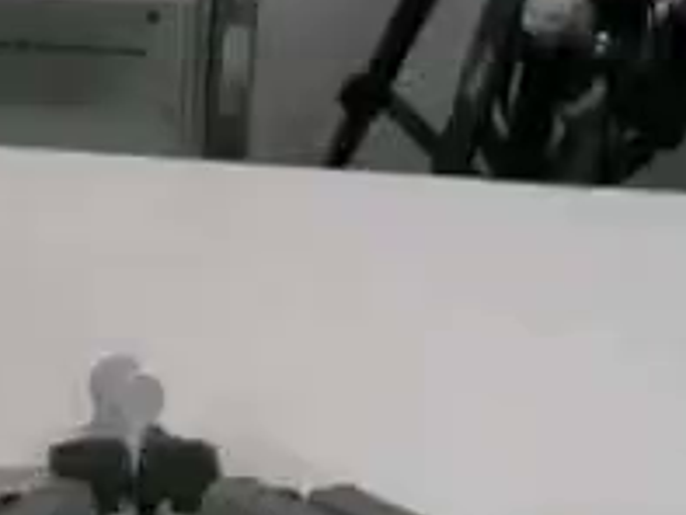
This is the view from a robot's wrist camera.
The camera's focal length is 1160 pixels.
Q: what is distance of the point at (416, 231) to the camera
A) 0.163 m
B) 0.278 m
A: B)
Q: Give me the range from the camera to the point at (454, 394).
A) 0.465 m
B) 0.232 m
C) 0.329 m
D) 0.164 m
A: B)
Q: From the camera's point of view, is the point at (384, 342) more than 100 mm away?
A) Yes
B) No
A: A)
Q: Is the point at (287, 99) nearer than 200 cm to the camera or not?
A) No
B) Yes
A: B)
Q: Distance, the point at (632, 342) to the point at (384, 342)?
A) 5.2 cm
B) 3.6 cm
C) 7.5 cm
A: A)
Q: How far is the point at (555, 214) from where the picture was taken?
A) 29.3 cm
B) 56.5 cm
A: A)
